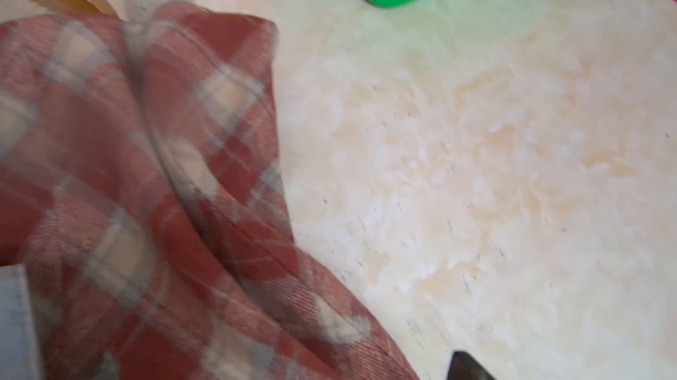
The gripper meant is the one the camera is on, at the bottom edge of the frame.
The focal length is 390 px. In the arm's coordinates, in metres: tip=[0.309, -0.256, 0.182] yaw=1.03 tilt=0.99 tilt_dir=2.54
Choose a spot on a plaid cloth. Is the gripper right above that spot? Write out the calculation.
Plaid cloth: at (10, 149)
Where the gripper would land: (262, 379)
Error right in the picture ≈ -0.160 m
Error up in the picture ≈ 0.117 m
Picture right, in the arm's axes = (cos(yaw), sin(yaw)) = (cos(1.03), sin(1.03)) = (0.515, 0.857)
Picture up, in the arm's axes = (-sin(yaw), cos(yaw)) = (-0.857, 0.515)
Move = error right × picture right + error up × picture up = -0.160 × (0.515, 0.857) + 0.117 × (-0.857, 0.515) = (-0.183, -0.077) m
Target = tip + move = (0.309, -0.256) + (-0.183, -0.077) = (0.126, -0.333) m
Length of the move = √((-0.183)² + (-0.077)²) = 0.199 m
Lined up (within 0.02 m)? 0.199 ≥ 0.02, so no
